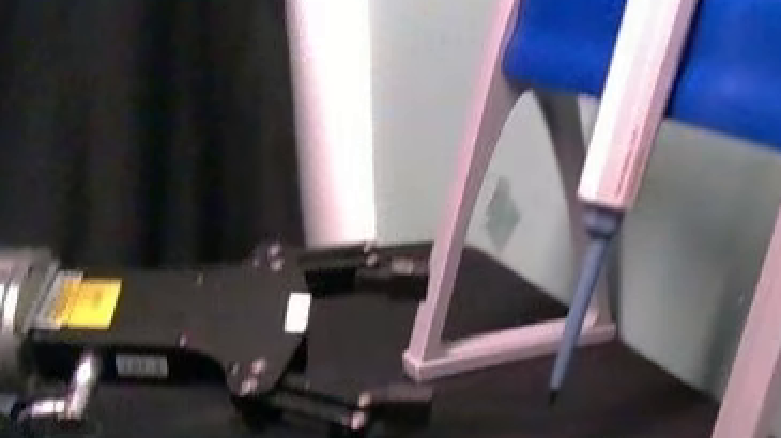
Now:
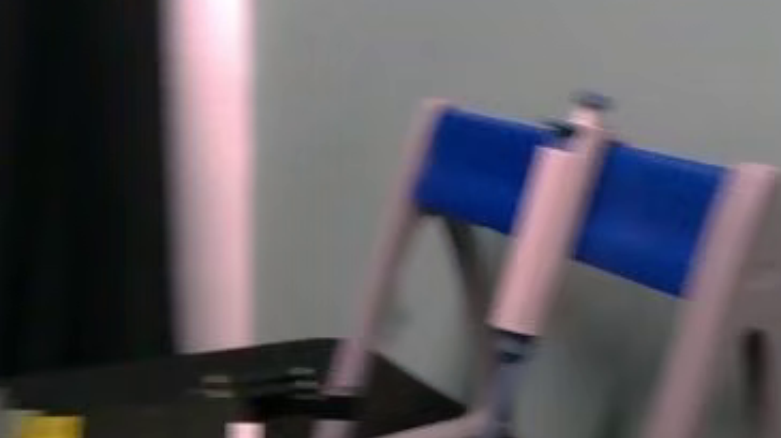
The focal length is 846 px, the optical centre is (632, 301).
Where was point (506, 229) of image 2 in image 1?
[599, 93]
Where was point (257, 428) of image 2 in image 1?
[306, 301]
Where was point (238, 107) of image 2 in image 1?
[351, 7]
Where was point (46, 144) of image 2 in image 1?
[167, 47]
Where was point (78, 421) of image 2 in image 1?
[114, 285]
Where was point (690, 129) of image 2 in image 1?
out of view
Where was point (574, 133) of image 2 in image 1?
out of view
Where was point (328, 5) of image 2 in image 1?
out of view
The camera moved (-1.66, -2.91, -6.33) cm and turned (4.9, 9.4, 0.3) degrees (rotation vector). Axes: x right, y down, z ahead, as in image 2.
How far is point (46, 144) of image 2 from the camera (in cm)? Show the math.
In image 1: (167, 47)
Lens distortion: too large to triangulate
Depth ≈ 88.1 cm
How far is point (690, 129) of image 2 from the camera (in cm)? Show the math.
In image 1: out of view, so can't triangulate
Depth ≈ 54.6 cm
